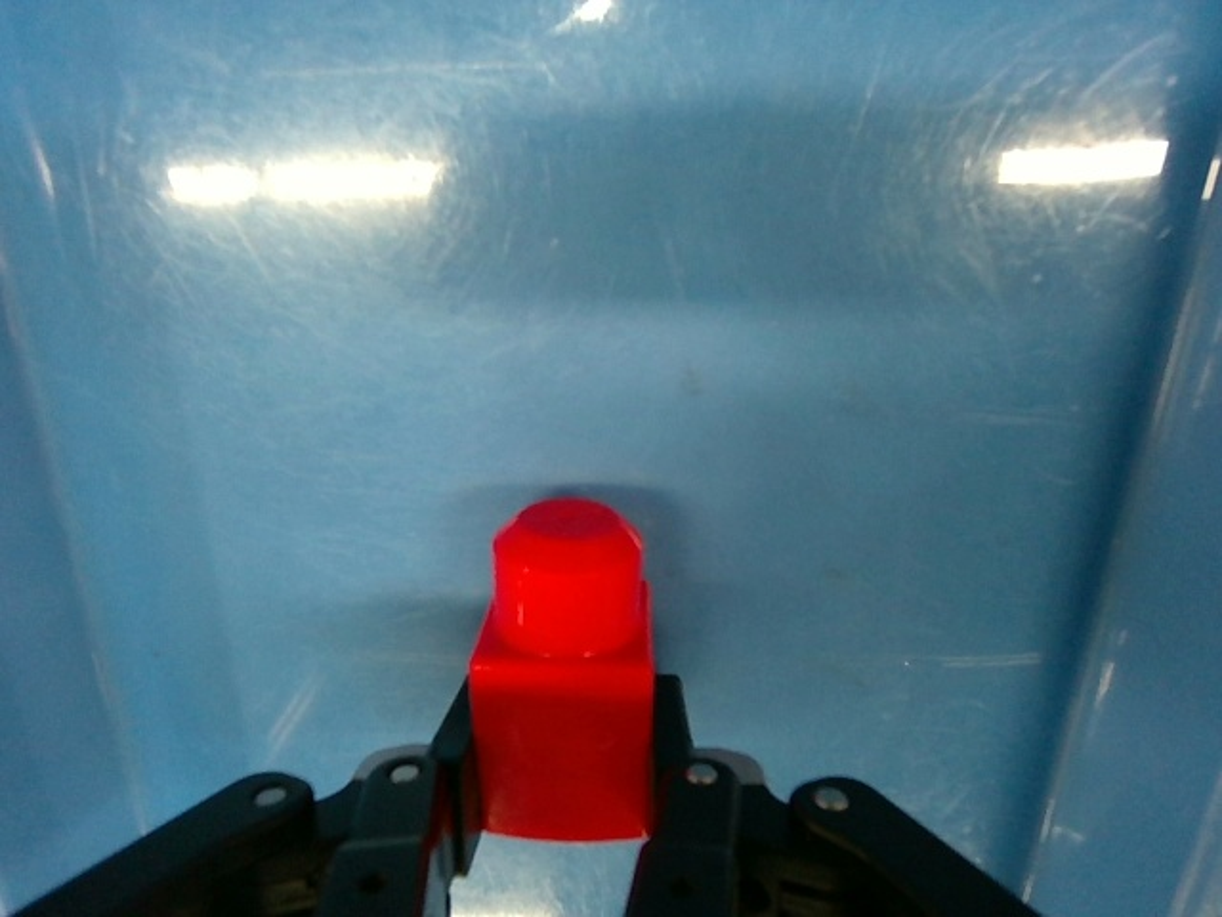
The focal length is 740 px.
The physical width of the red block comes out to 31 mm.
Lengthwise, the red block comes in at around 61 mm.
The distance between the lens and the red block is 126 mm.
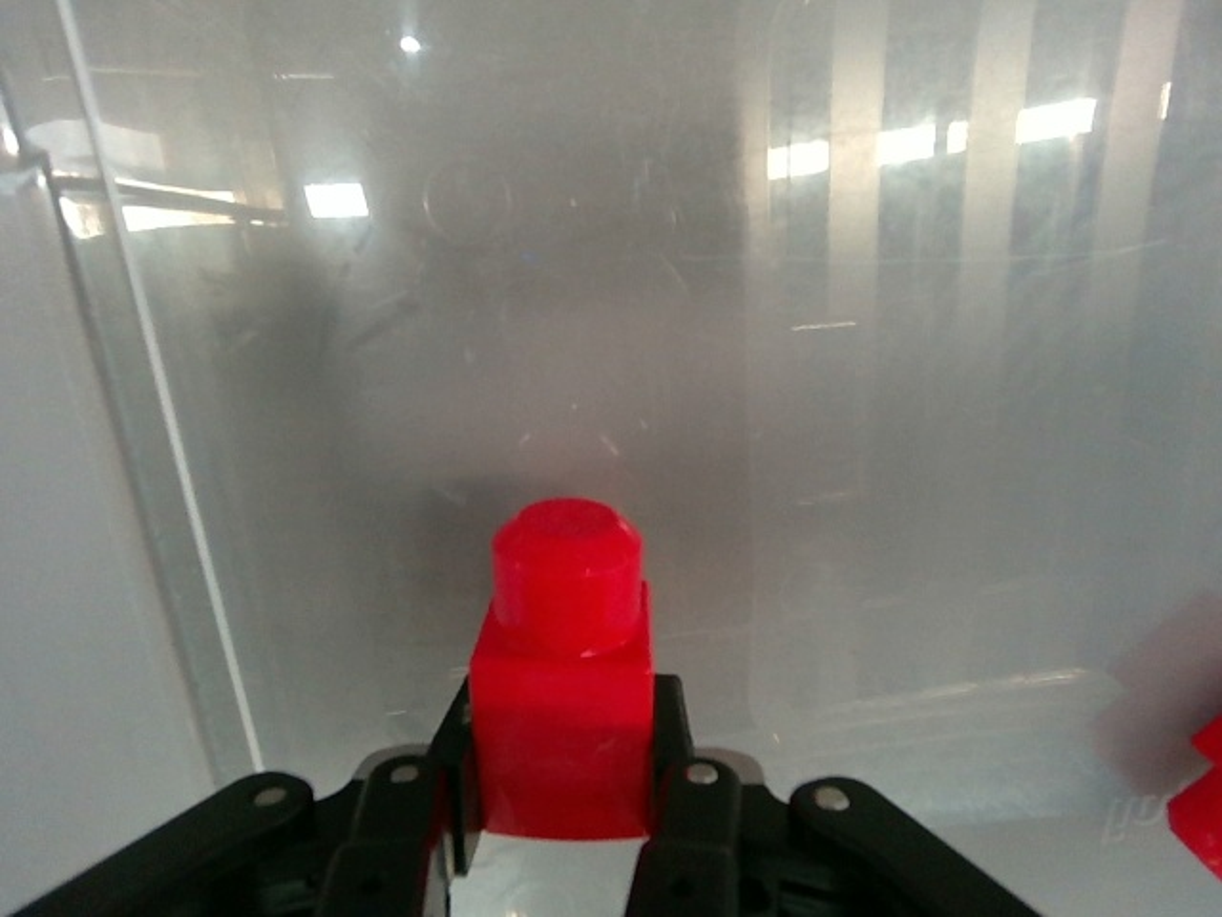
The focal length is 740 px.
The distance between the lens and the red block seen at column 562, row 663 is 122 mm.
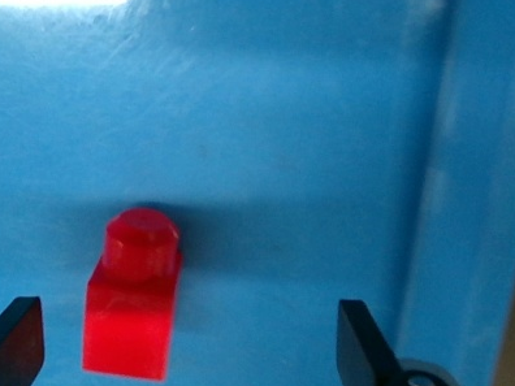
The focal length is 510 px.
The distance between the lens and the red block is 177 mm.
